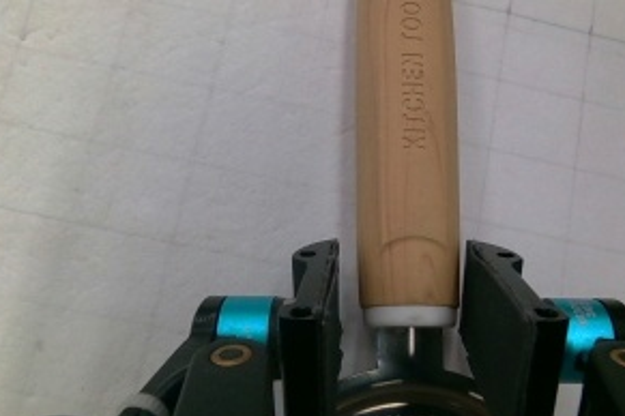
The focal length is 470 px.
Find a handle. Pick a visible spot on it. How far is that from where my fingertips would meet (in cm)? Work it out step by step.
Where the fingertips would meet: pixel (399, 283), depth ≈ 11.2 cm
Handle: pixel (407, 140), depth ≈ 9.7 cm
Forward = object depth − fingertip depth = 9.7 − 11.2 = -1.5 cm
Right of the fingertips ≈ 0.0 cm
Down from the fingertips ≈ -3.1 cm
Straight-line distance = √(forward² + right² + down²) = √((-1.5)² + 0.0² + (-3.1)²) = 3.4 cm
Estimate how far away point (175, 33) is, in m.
0.115
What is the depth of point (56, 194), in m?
0.107
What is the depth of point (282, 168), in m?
0.113
